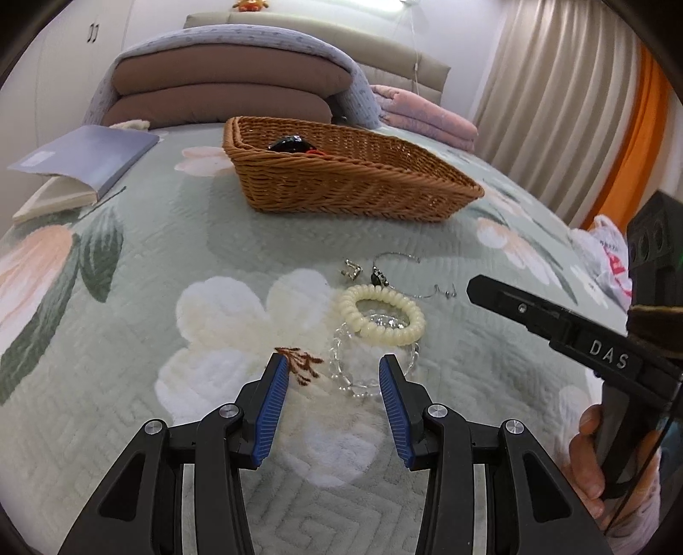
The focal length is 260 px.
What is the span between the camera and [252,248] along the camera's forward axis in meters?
0.187

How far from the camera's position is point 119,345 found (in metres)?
0.107

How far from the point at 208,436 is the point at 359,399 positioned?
0.080 metres

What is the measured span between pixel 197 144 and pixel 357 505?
500 millimetres

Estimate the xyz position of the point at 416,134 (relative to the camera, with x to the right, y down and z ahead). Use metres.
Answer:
(0.405, -0.797, 1.121)

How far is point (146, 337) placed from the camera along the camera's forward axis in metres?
0.116

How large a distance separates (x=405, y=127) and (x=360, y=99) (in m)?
0.656

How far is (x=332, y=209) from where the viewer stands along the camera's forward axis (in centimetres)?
24.3

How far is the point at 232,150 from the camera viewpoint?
0.161 meters

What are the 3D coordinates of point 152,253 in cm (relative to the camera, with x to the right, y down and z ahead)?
(-13.7, -2.9, 16.0)

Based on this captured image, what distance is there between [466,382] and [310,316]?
0.107 metres

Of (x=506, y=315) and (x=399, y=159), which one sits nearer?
(x=506, y=315)

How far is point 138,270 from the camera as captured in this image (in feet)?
0.476

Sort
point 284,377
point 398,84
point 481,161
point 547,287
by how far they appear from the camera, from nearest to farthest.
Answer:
point 284,377, point 547,287, point 481,161, point 398,84

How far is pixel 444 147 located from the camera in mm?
1050

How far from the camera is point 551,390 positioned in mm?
152

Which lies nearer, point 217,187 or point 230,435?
point 230,435
